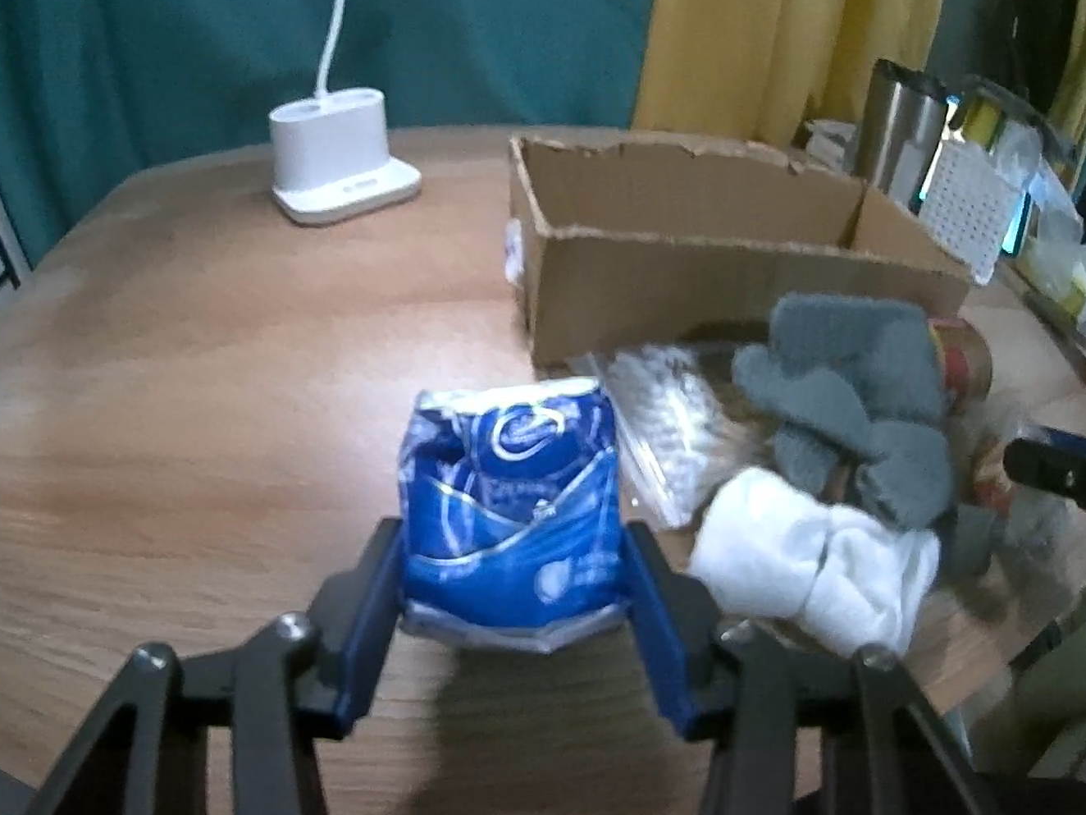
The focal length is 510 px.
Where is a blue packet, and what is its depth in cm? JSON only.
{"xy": [510, 510], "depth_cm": 11.3}
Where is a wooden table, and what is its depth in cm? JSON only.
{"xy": [145, 411], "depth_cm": 19.2}
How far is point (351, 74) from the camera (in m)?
0.415
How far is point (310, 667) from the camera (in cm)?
6.8
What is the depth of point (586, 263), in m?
0.174
